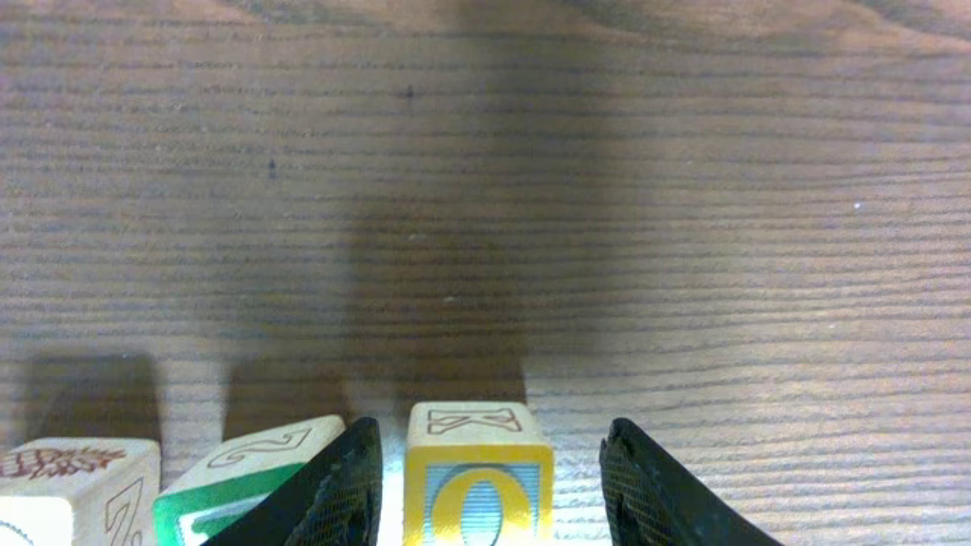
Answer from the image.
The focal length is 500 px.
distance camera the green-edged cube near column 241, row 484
Approx. 9.1 cm

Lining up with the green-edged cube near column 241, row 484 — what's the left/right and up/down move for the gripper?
Left by 4.5 cm, then down by 0.3 cm

